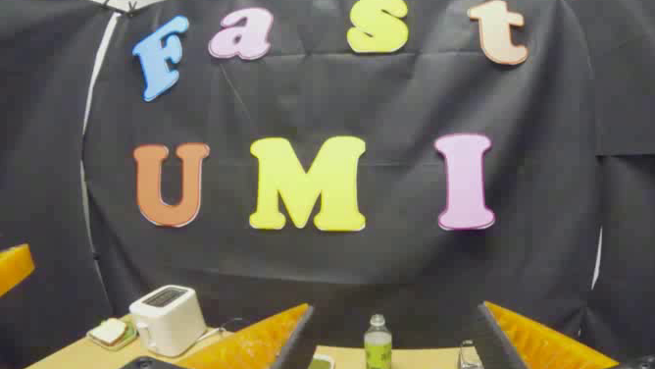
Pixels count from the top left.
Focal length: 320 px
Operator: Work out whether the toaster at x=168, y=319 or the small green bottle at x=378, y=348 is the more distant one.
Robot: Farther: the toaster
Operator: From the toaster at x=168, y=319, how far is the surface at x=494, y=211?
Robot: That's roughly 951 millimetres.
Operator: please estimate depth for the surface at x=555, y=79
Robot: Approximately 720 millimetres.
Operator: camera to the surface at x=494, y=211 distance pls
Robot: It's 785 millimetres away.
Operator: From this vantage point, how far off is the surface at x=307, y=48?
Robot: The surface at x=307, y=48 sits about 923 millimetres away.
